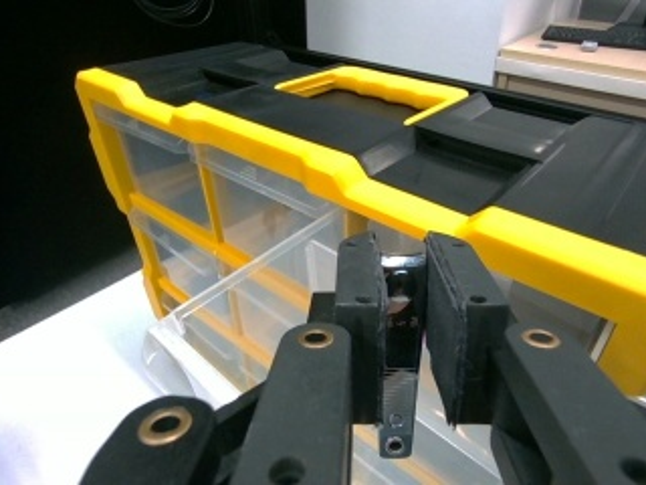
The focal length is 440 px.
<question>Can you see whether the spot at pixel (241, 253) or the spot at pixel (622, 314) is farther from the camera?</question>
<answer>spot at pixel (241, 253)</answer>
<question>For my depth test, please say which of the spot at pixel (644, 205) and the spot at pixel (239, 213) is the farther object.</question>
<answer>spot at pixel (239, 213)</answer>
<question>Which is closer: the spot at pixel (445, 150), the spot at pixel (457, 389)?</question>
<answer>spot at pixel (457, 389)</answer>
